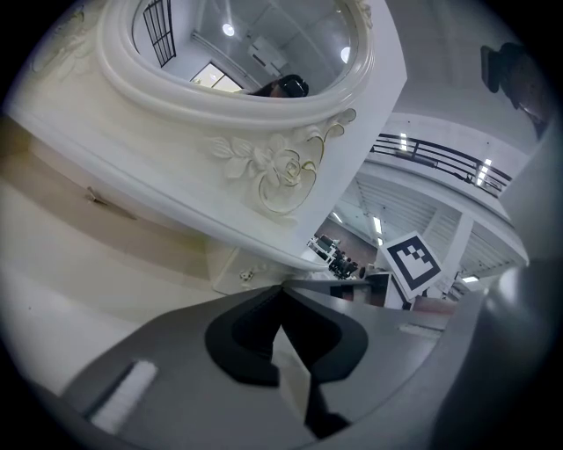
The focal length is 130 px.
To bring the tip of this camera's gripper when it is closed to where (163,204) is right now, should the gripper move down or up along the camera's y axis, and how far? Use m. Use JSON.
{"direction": "up", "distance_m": 0.065}

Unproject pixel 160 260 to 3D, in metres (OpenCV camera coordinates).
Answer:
(-0.144, 0.045, 0.125)

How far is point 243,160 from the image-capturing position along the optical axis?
19.2 cm

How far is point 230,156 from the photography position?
0.179m

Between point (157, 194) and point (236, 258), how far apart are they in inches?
3.70

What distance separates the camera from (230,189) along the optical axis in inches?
8.04

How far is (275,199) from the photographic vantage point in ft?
0.837

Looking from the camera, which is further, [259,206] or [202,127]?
[259,206]

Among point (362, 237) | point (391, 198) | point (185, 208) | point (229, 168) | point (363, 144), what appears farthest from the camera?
point (362, 237)

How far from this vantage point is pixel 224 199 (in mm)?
204

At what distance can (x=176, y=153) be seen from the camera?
13.8 cm

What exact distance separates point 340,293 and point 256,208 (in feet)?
0.625

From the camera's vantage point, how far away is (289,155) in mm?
210

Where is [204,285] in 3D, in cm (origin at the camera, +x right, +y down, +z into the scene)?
(-9.3, 7.7, 14.2)

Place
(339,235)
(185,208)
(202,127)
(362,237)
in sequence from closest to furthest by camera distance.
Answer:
(185,208) < (202,127) < (362,237) < (339,235)

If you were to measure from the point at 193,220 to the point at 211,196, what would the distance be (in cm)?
12.6

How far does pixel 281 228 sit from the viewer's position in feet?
0.975

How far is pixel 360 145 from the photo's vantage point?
35.7 centimetres

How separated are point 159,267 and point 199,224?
10.3 centimetres

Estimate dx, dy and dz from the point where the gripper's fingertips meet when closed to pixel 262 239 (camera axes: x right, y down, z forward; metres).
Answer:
(-0.025, -0.038, 0.012)

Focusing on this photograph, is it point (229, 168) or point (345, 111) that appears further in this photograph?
point (345, 111)

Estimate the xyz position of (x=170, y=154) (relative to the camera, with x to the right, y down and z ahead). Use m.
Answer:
(-0.145, -0.091, 0.134)

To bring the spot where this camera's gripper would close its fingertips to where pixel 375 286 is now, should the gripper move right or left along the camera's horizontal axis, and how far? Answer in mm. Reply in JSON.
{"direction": "right", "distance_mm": 93}

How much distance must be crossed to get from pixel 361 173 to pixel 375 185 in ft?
1.332

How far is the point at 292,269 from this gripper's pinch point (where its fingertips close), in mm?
57

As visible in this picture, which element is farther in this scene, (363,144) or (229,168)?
(363,144)

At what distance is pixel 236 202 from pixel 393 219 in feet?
13.103
